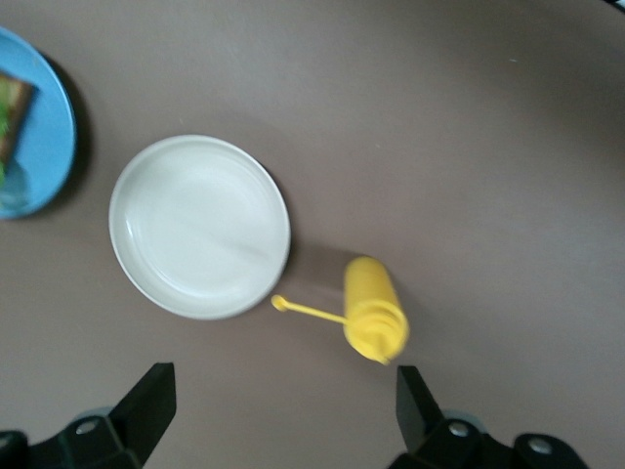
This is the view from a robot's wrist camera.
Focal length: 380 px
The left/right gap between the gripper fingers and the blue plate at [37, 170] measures 0.30 m to the left.
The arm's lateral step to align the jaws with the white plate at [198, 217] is 0.12 m to the left.
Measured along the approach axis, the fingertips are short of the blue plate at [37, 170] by 0.28 m.
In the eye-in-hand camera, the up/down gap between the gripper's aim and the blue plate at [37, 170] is 0.10 m up.
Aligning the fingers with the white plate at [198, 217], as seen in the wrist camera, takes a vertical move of 0.05 m up.
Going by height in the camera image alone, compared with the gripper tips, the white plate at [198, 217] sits higher.
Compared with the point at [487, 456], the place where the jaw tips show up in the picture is higher.
